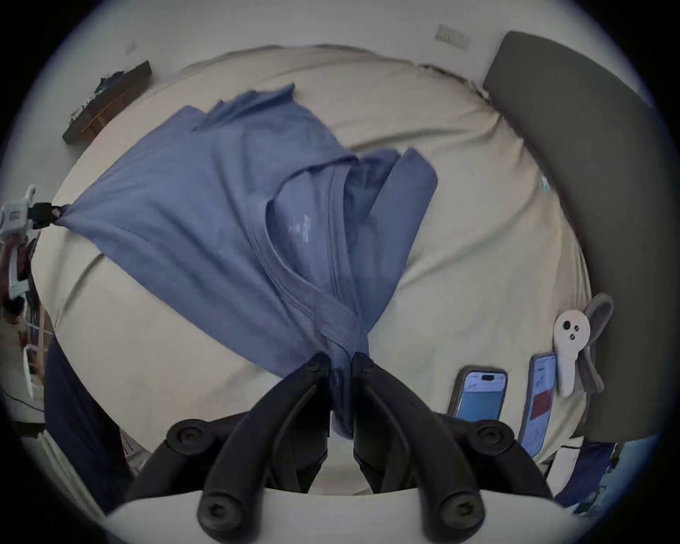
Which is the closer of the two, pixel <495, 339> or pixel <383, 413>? pixel <383, 413>
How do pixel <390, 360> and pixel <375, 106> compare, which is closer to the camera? pixel <390, 360>
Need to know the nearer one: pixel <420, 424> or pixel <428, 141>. pixel <420, 424>
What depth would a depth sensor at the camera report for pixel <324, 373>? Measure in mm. 86 millimetres
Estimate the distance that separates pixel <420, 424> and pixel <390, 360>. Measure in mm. 107 millimetres
